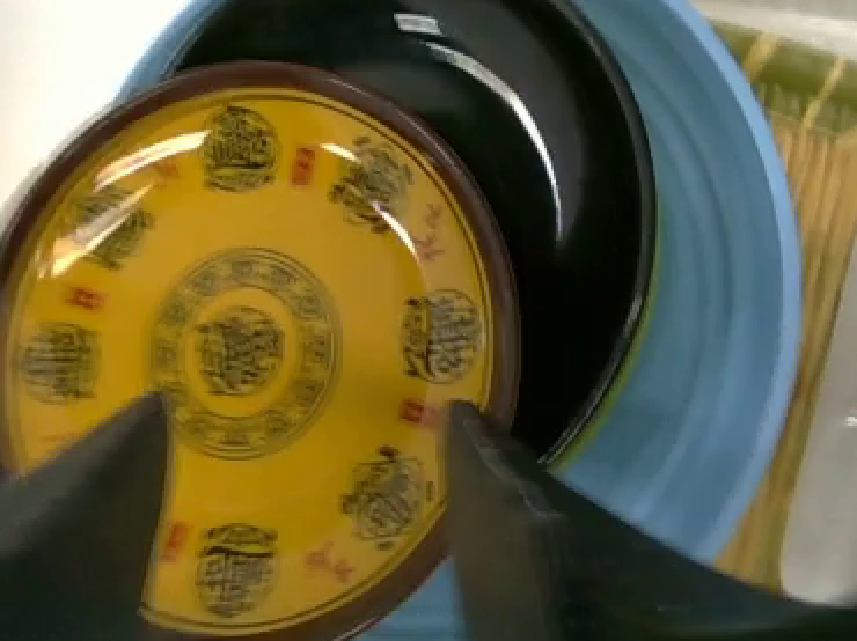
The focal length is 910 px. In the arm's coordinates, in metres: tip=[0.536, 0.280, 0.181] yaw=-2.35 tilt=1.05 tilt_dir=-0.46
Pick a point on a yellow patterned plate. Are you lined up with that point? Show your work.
Yellow patterned plate: pixel (253, 246)
Spot straight below the gripper: (410, 416)
Error right in the picture ≈ -0.035 m
Error up in the picture ≈ 0.037 m
Picture right, in the arm's axes = (cos(yaw), sin(yaw)) = (cos(-2.35), sin(-2.35)) = (-0.703, -0.711)
Picture up, in the arm's axes = (-sin(yaw), cos(yaw)) = (0.711, -0.703)
Move = error right × picture right + error up × picture up = -0.035 × (-0.703, -0.711) + 0.037 × (0.711, -0.703) = (0.051, -0.001) m
Target = tip + move = (0.536, 0.280) + (0.051, -0.001) = (0.587, 0.279) m
Length of the move = √(0.051² + (-0.001)²) = 0.051 m
Lined up (within 0.02 m)? 0.051 ≥ 0.02, so no
